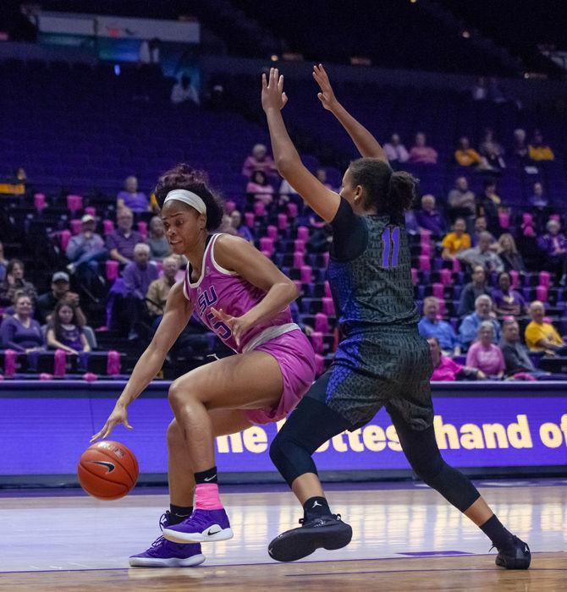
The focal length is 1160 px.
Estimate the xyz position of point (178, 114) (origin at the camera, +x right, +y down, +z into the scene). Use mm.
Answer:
(-2038, -3511, 22359)

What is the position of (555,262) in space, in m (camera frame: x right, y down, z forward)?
(4.32, -0.53, 18.38)

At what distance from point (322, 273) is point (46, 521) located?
916 cm

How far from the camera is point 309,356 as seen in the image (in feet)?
17.9

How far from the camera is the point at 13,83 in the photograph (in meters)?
21.3

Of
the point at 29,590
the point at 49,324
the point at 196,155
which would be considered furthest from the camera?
the point at 196,155

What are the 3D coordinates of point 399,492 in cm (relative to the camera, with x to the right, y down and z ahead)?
(93, 159, 933)

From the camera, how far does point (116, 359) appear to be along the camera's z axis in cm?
1180

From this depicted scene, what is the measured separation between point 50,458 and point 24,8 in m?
18.3

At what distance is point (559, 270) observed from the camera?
18344 millimetres

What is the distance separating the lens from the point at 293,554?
15.8ft

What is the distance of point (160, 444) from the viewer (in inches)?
383

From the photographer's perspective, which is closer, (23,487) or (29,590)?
(29,590)

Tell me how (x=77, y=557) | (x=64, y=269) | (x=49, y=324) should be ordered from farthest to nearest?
(x=64, y=269) > (x=49, y=324) > (x=77, y=557)

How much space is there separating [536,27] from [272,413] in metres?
26.9

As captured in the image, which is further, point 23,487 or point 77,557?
point 23,487

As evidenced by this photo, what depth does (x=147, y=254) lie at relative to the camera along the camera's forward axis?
1328 cm

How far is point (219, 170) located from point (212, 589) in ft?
52.0

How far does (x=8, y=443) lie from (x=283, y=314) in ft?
15.1

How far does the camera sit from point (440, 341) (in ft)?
44.9

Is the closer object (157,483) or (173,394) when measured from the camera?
(173,394)

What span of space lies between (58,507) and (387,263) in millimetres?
3909

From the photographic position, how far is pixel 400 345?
518 cm
